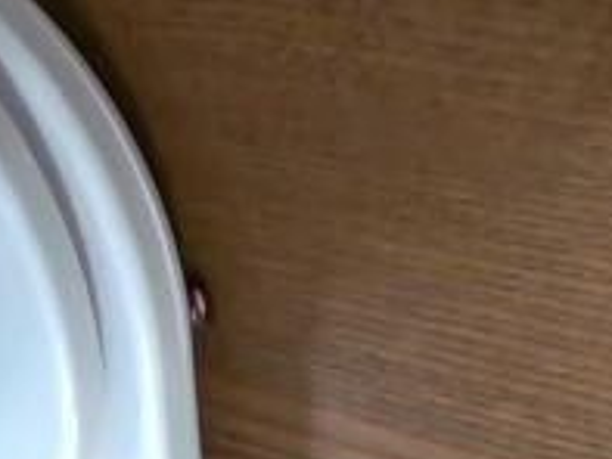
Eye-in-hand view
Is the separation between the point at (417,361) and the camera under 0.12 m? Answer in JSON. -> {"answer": false}
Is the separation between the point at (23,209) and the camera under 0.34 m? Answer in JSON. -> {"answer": true}
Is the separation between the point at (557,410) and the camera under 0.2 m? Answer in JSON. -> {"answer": true}
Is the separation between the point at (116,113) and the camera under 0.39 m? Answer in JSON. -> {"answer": true}
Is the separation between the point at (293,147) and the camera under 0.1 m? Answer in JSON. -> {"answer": false}
